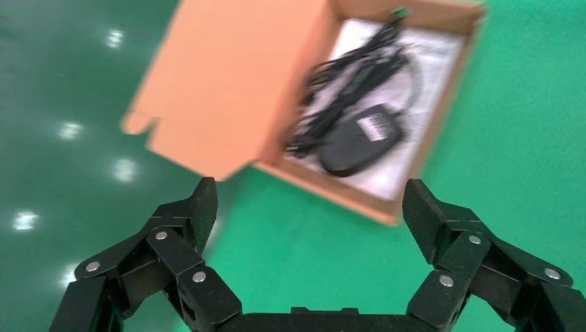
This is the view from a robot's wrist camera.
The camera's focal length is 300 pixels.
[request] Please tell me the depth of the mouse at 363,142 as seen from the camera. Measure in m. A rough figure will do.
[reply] 0.35 m
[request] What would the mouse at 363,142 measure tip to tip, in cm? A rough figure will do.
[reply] 10 cm
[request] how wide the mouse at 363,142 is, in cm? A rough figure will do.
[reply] 6 cm
